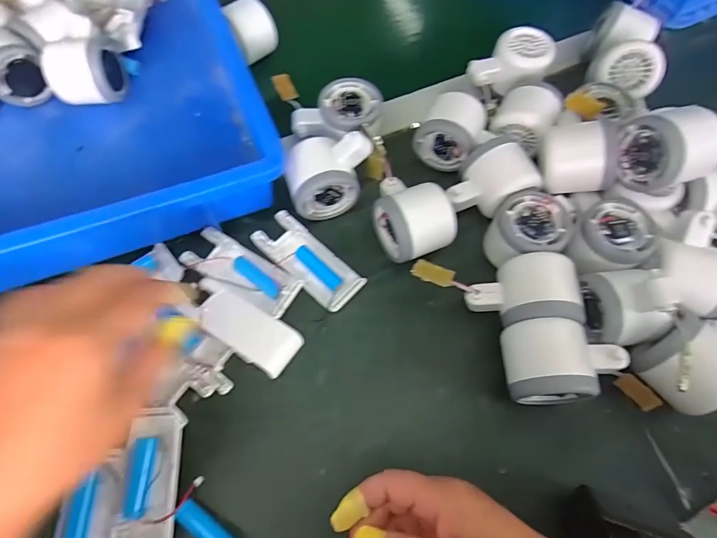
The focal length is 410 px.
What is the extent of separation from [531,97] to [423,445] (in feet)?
1.082

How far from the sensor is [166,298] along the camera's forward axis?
26.4cm

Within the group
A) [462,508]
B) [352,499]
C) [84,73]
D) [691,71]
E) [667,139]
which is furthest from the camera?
[691,71]

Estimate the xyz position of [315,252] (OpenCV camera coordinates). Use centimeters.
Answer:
(-3.9, -1.5, 36.3)

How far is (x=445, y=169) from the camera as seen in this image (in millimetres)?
410

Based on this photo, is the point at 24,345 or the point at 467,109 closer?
the point at 24,345

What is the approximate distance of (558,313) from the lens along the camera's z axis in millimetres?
300

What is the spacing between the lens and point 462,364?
33.8 cm

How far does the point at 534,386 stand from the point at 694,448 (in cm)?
13.6

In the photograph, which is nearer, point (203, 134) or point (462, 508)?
point (462, 508)

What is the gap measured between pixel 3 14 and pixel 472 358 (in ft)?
1.860

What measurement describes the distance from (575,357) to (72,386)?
0.307 meters

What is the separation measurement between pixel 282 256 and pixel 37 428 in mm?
213

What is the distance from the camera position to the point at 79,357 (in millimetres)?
195

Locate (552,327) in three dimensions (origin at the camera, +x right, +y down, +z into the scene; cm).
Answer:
(14.2, 4.3, 29.8)

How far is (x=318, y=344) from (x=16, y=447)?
0.655 ft

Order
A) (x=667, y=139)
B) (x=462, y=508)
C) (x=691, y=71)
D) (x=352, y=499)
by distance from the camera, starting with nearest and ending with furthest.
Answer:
(x=462, y=508) → (x=352, y=499) → (x=667, y=139) → (x=691, y=71)

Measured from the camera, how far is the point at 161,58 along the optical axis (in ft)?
1.489

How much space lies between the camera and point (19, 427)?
0.183m

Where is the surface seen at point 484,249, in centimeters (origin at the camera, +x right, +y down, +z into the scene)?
(11.5, -1.8, 37.2)

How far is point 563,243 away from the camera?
32.7 centimetres

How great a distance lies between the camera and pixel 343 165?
0.353 m

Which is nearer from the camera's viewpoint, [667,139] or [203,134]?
[667,139]
